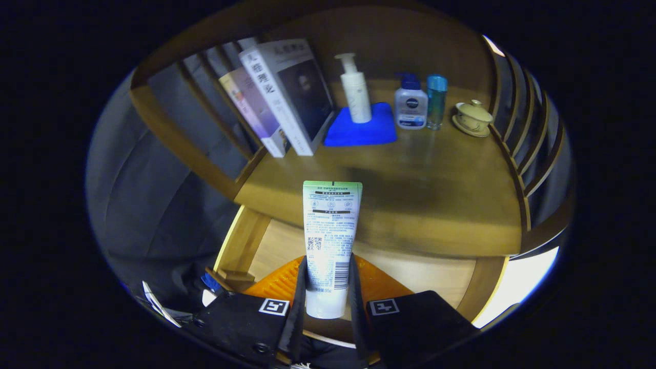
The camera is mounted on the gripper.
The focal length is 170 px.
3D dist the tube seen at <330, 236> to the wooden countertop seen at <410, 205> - 146 millimeters.
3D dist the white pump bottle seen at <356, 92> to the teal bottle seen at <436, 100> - 144 millimeters.
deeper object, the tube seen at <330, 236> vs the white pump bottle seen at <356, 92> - The white pump bottle.
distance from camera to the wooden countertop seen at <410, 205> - 211 millimeters.
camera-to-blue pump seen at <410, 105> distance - 232 millimeters.
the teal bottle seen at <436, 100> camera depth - 203 millimeters.
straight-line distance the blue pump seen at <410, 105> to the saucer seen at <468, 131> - 139 millimeters.
